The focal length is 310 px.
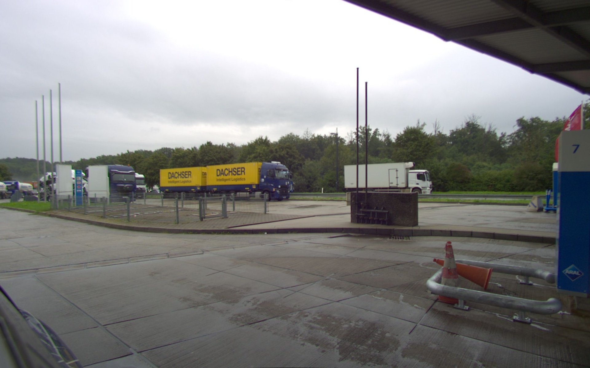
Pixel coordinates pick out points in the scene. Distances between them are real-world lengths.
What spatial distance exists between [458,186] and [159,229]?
40464mm

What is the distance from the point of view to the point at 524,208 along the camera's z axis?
18424 mm

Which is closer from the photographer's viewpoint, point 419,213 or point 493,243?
point 493,243

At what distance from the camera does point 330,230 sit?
9500 mm

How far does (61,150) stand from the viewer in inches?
994

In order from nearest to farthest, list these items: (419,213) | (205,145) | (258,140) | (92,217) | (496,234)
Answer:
(496,234) < (419,213) < (92,217) < (258,140) < (205,145)

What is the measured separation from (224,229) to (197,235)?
2.74 ft

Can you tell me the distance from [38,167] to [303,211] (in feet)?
93.0

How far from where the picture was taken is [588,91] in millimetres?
15360

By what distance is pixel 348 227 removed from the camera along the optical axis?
953 centimetres

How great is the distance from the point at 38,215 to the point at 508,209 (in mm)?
27519

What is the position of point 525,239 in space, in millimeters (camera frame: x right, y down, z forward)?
(5935, 1381, 7743)

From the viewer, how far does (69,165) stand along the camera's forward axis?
2186 cm

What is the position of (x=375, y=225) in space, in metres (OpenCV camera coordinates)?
(2.75, 1.35, 9.95)

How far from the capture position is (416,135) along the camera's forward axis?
44283 mm

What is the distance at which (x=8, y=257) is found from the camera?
21.8ft

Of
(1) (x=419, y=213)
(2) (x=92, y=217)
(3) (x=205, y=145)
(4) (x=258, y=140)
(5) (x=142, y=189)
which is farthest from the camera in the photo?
(3) (x=205, y=145)

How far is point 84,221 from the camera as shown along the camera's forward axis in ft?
45.0

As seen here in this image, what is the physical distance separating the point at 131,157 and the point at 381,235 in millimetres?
78147

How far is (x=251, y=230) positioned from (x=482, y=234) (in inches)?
258

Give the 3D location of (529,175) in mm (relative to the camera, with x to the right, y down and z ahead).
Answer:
(27570, -839, 35446)

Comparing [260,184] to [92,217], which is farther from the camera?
[260,184]

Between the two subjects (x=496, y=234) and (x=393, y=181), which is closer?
(x=496, y=234)
